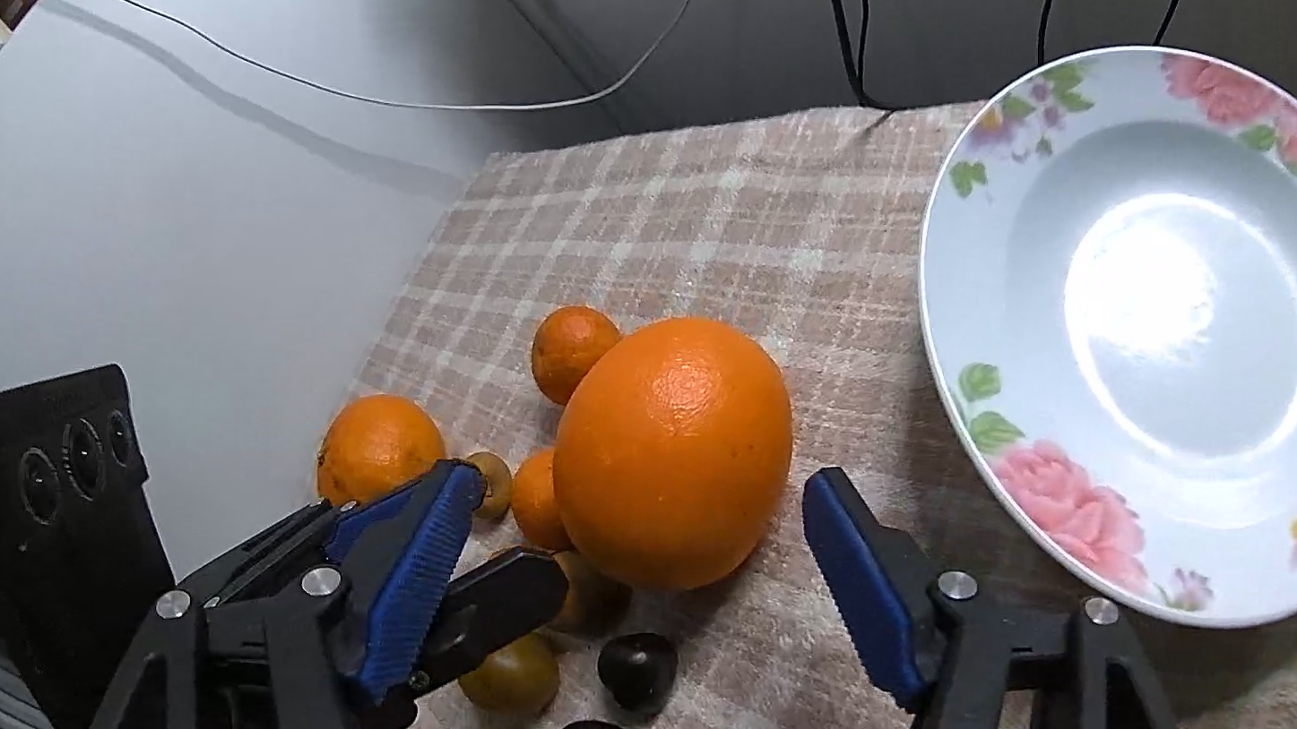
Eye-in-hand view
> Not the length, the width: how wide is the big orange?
5.9 centimetres
